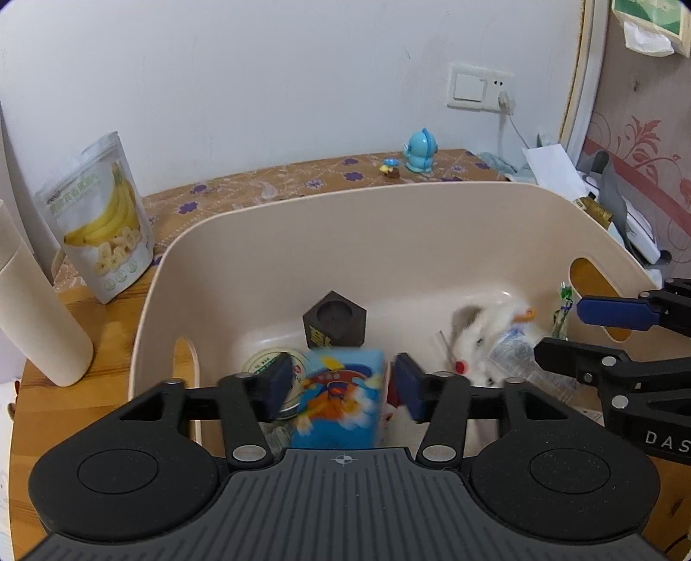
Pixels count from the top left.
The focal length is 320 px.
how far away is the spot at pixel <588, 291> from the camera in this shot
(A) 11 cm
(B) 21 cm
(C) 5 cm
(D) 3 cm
B
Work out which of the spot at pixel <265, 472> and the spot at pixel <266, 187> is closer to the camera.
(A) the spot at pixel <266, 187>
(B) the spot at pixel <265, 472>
B
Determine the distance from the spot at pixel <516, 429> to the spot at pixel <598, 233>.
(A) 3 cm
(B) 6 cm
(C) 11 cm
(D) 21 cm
D
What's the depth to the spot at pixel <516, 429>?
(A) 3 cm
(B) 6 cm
B
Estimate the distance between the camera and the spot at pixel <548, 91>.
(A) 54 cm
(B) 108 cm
A
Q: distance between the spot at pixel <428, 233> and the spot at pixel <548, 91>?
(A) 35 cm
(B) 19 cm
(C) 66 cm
C
